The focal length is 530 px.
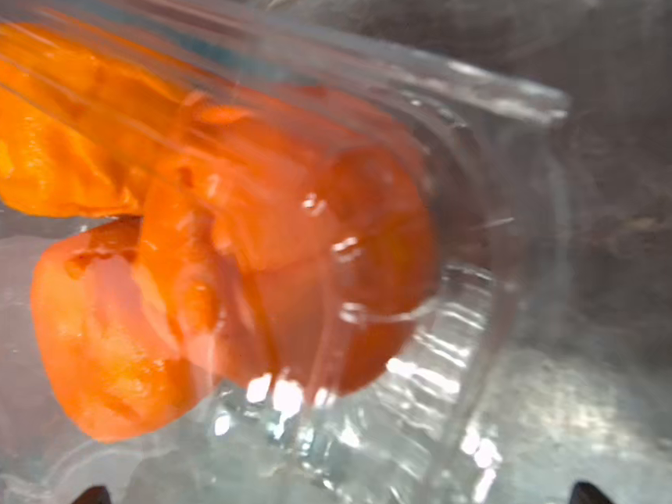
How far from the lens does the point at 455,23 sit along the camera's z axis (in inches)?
5.73

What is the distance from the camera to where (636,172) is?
126 millimetres

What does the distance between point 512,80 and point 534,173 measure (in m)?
0.024

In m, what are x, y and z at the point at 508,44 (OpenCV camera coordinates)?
(0.046, -0.052, 0.139)

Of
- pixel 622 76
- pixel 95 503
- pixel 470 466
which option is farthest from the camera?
pixel 470 466

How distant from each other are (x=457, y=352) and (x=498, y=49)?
81 millimetres

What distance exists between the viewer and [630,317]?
5.18 inches

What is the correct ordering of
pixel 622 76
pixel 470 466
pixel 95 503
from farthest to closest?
1. pixel 470 466
2. pixel 622 76
3. pixel 95 503

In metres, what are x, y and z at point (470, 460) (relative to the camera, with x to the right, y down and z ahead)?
(0.040, 0.058, 0.161)

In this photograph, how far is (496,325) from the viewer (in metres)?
0.151

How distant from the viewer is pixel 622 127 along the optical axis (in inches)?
4.99

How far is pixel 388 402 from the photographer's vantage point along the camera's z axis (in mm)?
175

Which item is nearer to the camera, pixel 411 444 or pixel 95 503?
pixel 95 503

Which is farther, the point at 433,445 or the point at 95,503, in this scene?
the point at 433,445

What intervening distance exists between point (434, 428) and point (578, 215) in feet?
0.244

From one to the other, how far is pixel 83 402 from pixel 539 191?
0.504 ft

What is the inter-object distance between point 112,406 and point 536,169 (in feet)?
0.470

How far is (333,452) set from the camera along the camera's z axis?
0.626 feet

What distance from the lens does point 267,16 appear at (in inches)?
7.16

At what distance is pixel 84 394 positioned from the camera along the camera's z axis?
0.567ft

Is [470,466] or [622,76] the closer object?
[622,76]

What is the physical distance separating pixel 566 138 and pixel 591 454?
77mm

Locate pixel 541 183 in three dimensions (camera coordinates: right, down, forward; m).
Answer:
(0.054, -0.017, 0.139)
